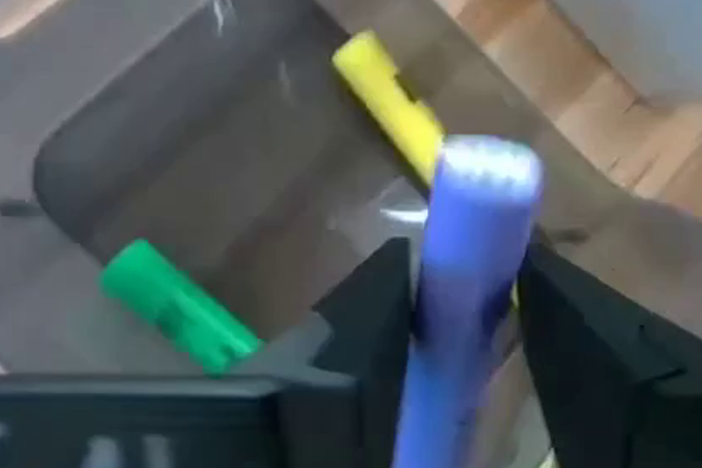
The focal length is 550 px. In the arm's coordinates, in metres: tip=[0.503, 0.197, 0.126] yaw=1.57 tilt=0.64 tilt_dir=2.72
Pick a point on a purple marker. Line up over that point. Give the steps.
Purple marker: at (462, 230)
Going straight down, the gripper lands at: (476, 270)
Error right in the picture ≈ -0.010 m
Error up in the picture ≈ 0.005 m
Picture right, in the arm's axes = (cos(yaw), sin(yaw)) = (cos(1.57), sin(1.57)) = (0.001, 1.000)
Picture up, in the arm's axes = (-sin(yaw), cos(yaw)) = (-1.000, 0.001)
Move = error right · picture right + error up · picture up = -0.010 · (0.001, 1.000) + 0.005 · (-1.000, 0.001) = (-0.005, -0.010) m
Target = tip + move = (0.503, 0.197) + (-0.005, -0.010) = (0.498, 0.187) m
Length of the move = √((-0.005)² + (-0.010)²) = 0.011 m
Lined up before the move (within 0.02 m)? 0.011 < 0.02, so yes
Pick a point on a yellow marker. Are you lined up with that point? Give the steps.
Yellow marker: at (385, 118)
Going straight down, the gripper lands at: (476, 270)
Error right in the picture ≈ -0.001 m
Error up in the picture ≈ 0.058 m
Picture right, in the arm's axes = (cos(yaw), sin(yaw)) = (cos(1.57), sin(1.57)) = (0.001, 1.000)
Picture up, in the arm's axes = (-sin(yaw), cos(yaw)) = (-1.000, 0.001)
Move = error right · picture right + error up · picture up = -0.001 · (0.001, 1.000) + 0.058 · (-1.000, 0.001) = (-0.058, -0.001) m
Target = tip + move = (0.503, 0.197) + (-0.058, -0.001) = (0.445, 0.196) m
Length of the move = √((-0.058)² + (-0.001)²) = 0.058 m
Lined up (within 0.02 m)? 0.058 ≥ 0.02, so no
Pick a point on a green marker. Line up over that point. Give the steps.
Green marker: at (176, 307)
Going straight down, the gripper lands at: (476, 270)
Error right in the picture ≈ -0.066 m
Error up in the picture ≈ -0.007 m
Picture right, in the arm's axes = (cos(yaw), sin(yaw)) = (cos(1.57), sin(1.57)) = (0.001, 1.000)
Picture up, in the arm's axes = (-sin(yaw), cos(yaw)) = (-1.000, 0.001)
Move = error right · picture right + error up · picture up = -0.066 · (0.001, 1.000) + (-0.007) · (-1.000, 0.001) = (0.007, -0.066) m
Target = tip + move = (0.503, 0.197) + (0.007, -0.066) = (0.510, 0.131) m
Length of the move = √(0.007² + (-0.066)²) = 0.066 m
Lined up before the move (within 0.02 m)? 0.066 ≥ 0.02, so no
